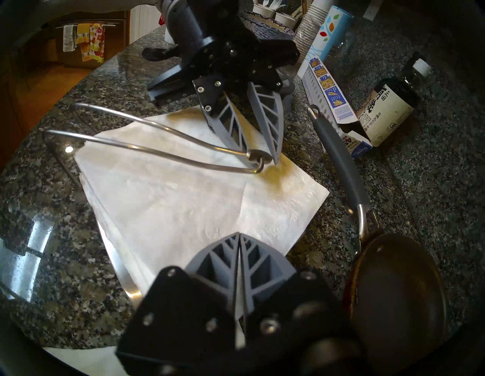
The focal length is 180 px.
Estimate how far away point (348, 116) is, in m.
0.268
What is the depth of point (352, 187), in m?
0.199
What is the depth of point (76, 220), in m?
0.141
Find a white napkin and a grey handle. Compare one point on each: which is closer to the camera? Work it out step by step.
White napkin: pixel (160, 209), depth ≈ 11.7 cm
Grey handle: pixel (342, 161), depth ≈ 20.8 cm
Comparison: 11.7 < 20.8
Closer: white napkin
